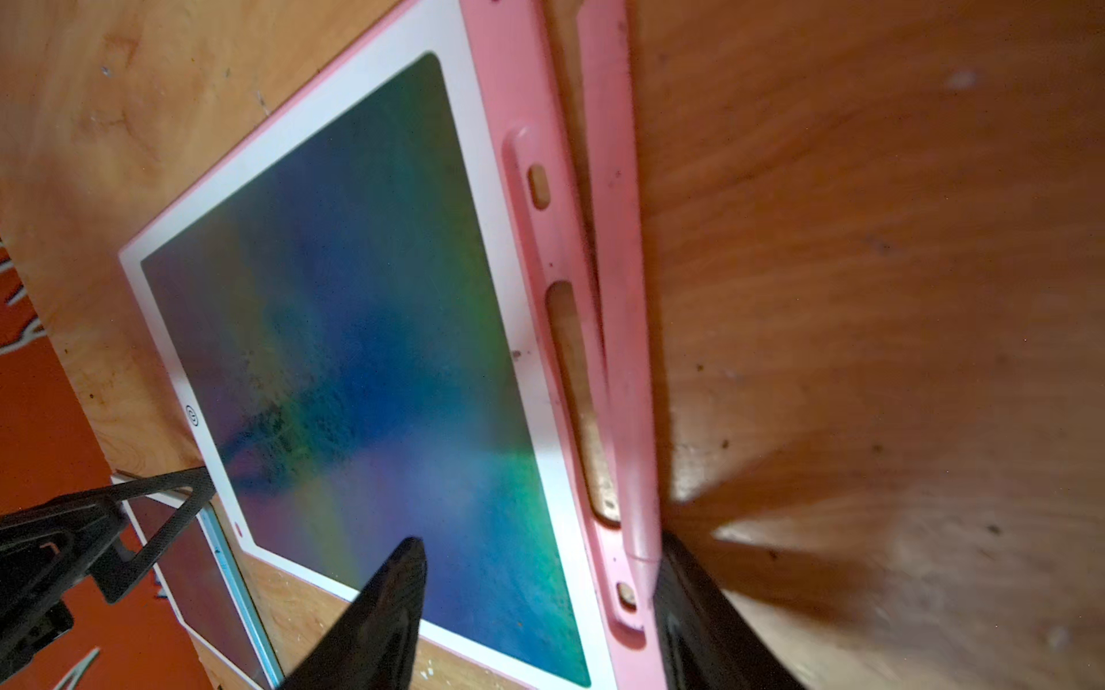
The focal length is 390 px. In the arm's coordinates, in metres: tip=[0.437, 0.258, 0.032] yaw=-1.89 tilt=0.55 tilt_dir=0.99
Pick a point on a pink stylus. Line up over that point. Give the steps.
Pink stylus: at (621, 300)
Where the gripper would land: (571, 523)
Error right in the image ≈ 0.010 m
Error up in the image ≈ 0.059 m
Image right, in the arm's axes = (cos(yaw), sin(yaw)) = (cos(-1.89), sin(-1.89)) = (-0.314, -0.949)
Image up, in the arm's axes = (-sin(yaw), cos(yaw)) = (0.949, -0.314)
Move = error right × image right + error up × image up = 0.010 × (-0.314, -0.949) + 0.059 × (0.949, -0.314) = (0.053, -0.028) m
Goal = tip + move = (0.437, 0.258) + (0.053, -0.028) = (0.490, 0.230) m
Distance to move = √(0.053² + (-0.028)²) = 0.060 m
Already lined up (within 0.02 m)? 0.060 ≥ 0.02, so no
